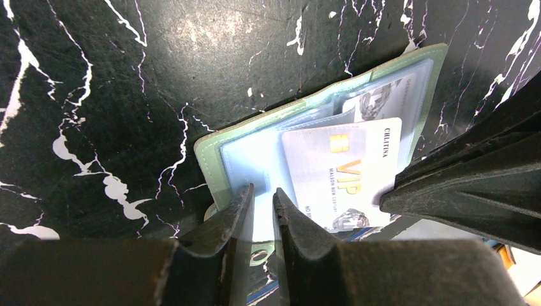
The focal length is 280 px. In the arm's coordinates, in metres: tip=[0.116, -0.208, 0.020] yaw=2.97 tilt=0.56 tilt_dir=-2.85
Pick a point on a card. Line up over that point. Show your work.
Card: at (342, 156)
Where the gripper would land: (260, 187)
Error right in the picture ≈ 0.035 m
Error up in the picture ≈ 0.022 m
Picture right, in the arm's axes = (cos(yaw), sin(yaw)) = (cos(2.97), sin(2.97)) = (-0.985, 0.171)
Picture up, in the arm's axes = (-sin(yaw), cos(yaw)) = (-0.171, -0.985)
Move = error right × picture right + error up × picture up = 0.035 × (-0.985, 0.171) + 0.022 × (-0.171, -0.985) = (-0.038, -0.016) m
New position = tip + move = (0.116, -0.208) + (-0.038, -0.016) = (0.078, -0.224) m
Distance to move = √((-0.038)² + (-0.016)²) = 0.041 m
Lined up to begin with (within 0.02 m)? 0.041 ≥ 0.02, so no
